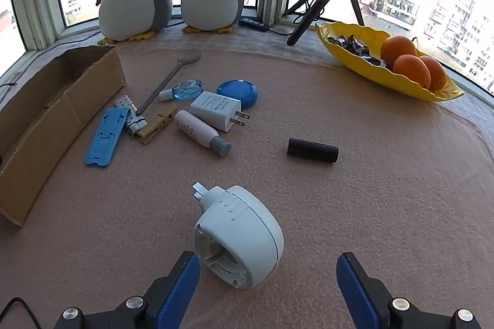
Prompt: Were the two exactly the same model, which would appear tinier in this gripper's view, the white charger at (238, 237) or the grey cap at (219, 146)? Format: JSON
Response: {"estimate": "the grey cap"}

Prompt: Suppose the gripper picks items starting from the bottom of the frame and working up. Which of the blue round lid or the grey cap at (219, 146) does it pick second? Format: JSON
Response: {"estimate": "the blue round lid"}

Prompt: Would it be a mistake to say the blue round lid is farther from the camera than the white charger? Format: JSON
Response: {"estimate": "no"}

